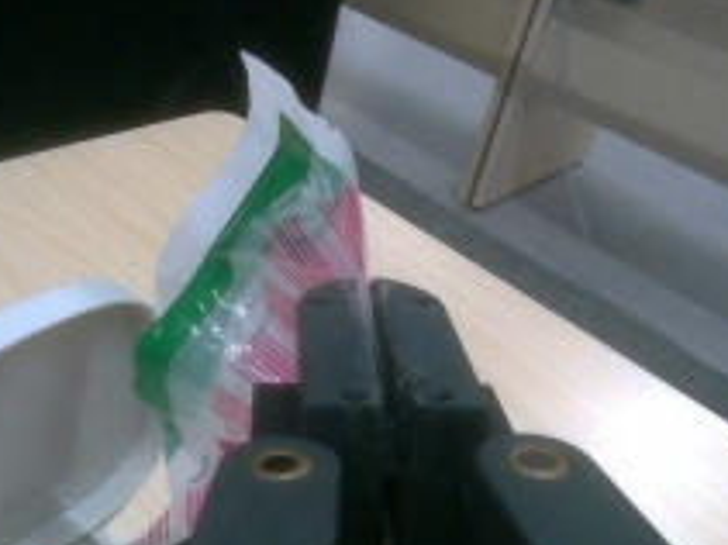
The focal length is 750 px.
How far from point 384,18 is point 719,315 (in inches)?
42.63

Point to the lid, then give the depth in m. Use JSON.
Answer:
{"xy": [15, 436], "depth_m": 0.170}

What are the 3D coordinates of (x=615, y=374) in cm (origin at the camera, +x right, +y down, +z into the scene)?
(15.5, 6.3, 48.0)

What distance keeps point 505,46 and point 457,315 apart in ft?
4.541

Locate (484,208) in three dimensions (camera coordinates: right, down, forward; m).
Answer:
(0.310, -0.166, 2.008)

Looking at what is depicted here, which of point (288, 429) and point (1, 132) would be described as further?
point (1, 132)

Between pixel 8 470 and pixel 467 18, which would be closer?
pixel 8 470

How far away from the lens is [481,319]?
49.8 cm

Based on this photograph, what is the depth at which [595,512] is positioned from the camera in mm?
64

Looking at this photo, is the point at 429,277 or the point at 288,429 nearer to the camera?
the point at 288,429

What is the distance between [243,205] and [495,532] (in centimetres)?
8.4

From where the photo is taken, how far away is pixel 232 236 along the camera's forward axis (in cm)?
13.3

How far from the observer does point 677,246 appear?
2064mm

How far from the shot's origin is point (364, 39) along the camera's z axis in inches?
110.11

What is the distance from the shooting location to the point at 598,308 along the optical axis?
1.758 meters

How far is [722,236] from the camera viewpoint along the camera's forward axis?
2.165 meters

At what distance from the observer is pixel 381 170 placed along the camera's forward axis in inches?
81.53

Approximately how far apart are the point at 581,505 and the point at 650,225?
220.1cm
